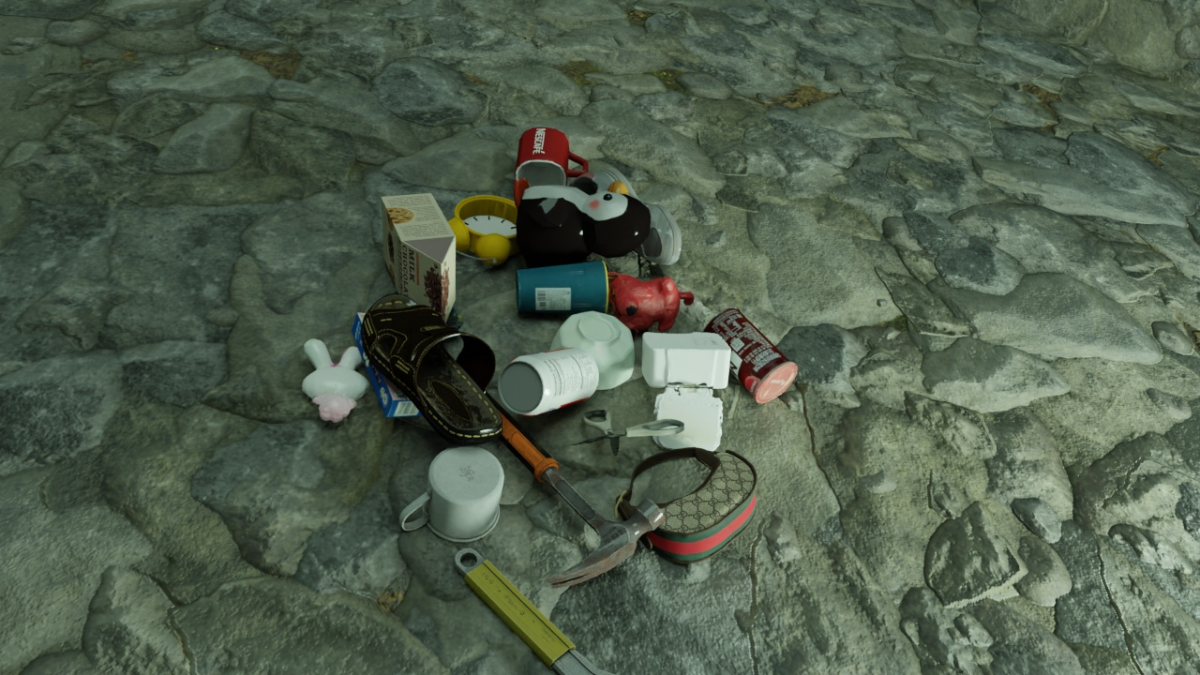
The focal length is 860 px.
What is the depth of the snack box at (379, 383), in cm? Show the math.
Edge pixels: (355, 315), (413, 416)
Actual size: about 14.4 cm
Size in pixels = sqrt((413 - 355)^2 + (416 - 315)^2) = 116 px
Depth = focal length * actual size / size in pixels = 860 * 14.4 / 116 = 106.8 cm
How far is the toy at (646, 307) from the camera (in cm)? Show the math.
Edge pixels: (609, 301), (694, 301)
Actual size: about 12.0 cm
Size in pixels = 694 - 609 = 85 px
Depth = focal length * actual size / size in pixels = 860 * 12.0 / 85 = 121.4 cm
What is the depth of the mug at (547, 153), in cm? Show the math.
Edge pixels: (515, 162), (588, 162)
Actual size: about 11.8 cm
Size in pixels = 588 - 515 = 73 px
Depth = focal length * actual size / size in pixels = 860 * 11.8 / 73 = 139.0 cm
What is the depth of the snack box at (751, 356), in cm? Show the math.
Edge pixels: (717, 314), (784, 392)
Actual size: about 13.8 cm
Size in pixels = sqrt((784 - 717)^2 + (392 - 314)^2) = 103 px
Depth = focal length * actual size / size in pixels = 860 * 13.8 / 103 = 115.2 cm
